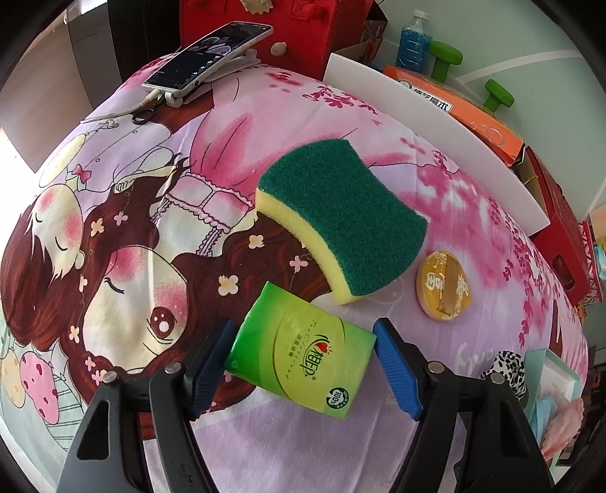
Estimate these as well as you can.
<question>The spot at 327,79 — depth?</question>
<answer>The spot at 327,79 sits about 24.1 centimeters away.</answer>
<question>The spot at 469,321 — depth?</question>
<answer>The spot at 469,321 sits about 15.3 centimeters away.</answer>
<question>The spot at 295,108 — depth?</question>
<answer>The spot at 295,108 sits about 19.3 centimeters away.</answer>
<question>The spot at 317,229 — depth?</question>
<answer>The spot at 317,229 sits about 12.1 centimeters away.</answer>
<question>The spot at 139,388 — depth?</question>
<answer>The spot at 139,388 sits about 5.8 centimeters away.</answer>
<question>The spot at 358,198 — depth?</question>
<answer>The spot at 358,198 sits about 13.1 centimeters away.</answer>
